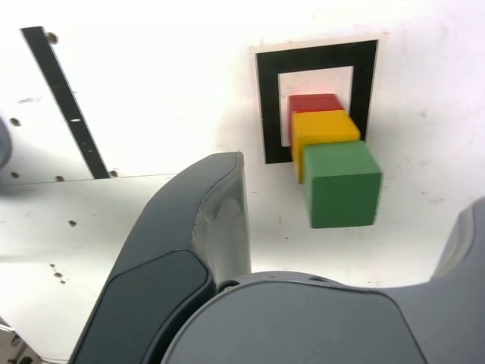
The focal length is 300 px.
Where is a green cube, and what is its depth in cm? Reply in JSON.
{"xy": [342, 176], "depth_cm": 16.5}
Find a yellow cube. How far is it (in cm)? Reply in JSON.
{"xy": [320, 127], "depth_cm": 20.3}
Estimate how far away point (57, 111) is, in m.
0.28
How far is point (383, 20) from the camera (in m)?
0.22
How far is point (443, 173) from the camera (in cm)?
29.7
